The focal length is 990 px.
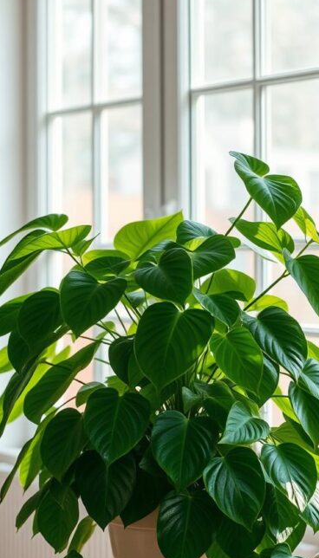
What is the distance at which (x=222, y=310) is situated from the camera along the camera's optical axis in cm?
152

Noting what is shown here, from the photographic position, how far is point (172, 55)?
2884 mm

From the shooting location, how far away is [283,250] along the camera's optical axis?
163 centimetres

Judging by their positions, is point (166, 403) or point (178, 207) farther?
point (178, 207)

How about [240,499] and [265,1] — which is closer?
[240,499]

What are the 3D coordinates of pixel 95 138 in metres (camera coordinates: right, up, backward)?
(-0.20, 0.45, -3.17)

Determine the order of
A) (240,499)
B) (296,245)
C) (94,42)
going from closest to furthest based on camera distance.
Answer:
(240,499)
(296,245)
(94,42)

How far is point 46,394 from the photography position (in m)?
1.64

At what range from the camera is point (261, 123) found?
2663 millimetres

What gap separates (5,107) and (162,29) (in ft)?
2.37

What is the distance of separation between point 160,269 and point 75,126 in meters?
1.86

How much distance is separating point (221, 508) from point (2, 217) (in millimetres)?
2076

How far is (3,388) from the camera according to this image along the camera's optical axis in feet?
10.8

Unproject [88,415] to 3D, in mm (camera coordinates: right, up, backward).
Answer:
(-108, -209, -1527)

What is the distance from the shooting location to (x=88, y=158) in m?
3.23

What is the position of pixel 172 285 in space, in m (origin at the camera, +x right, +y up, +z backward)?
(0.02, -0.01, -1.47)

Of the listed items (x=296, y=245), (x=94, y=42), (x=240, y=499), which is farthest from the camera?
(x=94, y=42)

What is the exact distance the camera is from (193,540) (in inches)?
59.3

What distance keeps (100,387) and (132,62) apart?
165cm

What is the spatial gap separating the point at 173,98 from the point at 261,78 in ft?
1.08

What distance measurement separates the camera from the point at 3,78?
338cm

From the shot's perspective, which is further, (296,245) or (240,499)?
(296,245)

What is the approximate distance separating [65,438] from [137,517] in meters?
0.17
